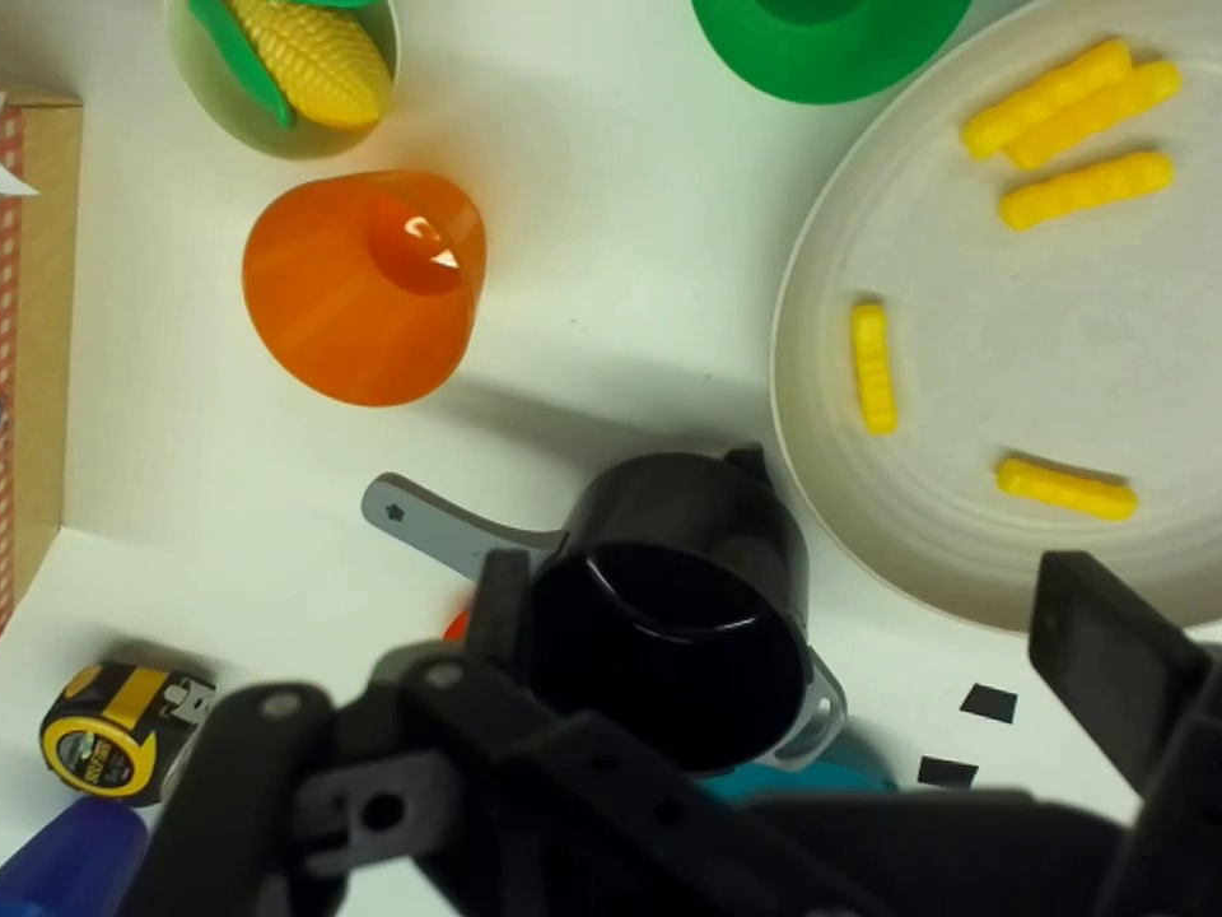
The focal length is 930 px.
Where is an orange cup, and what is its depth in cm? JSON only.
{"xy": [363, 263], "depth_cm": 34.0}
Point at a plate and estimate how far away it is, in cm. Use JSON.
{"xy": [1155, 341], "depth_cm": 34.5}
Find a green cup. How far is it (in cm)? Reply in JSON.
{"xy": [821, 52], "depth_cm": 30.0}
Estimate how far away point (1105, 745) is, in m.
0.137
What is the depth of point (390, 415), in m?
0.413
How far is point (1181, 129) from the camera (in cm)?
30.9
